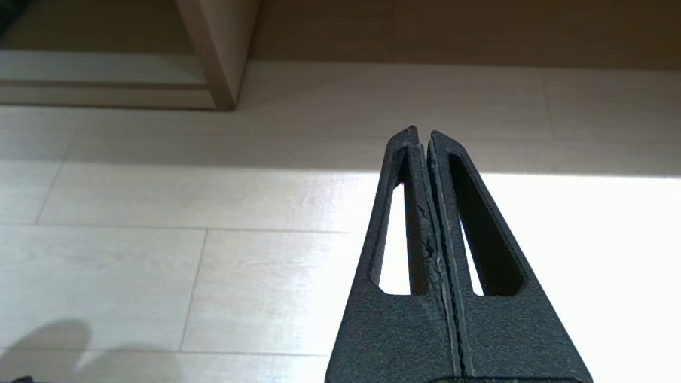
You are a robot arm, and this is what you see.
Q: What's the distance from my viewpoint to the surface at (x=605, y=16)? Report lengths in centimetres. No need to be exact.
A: It's 102 cm away.
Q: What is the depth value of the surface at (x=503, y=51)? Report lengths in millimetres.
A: About 985 mm.
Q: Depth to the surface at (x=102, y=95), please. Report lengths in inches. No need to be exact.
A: 37 in from the camera.
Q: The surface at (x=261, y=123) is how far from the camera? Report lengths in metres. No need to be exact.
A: I'd say 0.93 m.
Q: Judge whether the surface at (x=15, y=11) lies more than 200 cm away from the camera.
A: No.
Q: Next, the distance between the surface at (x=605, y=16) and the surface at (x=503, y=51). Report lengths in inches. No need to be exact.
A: It's about 11 in.
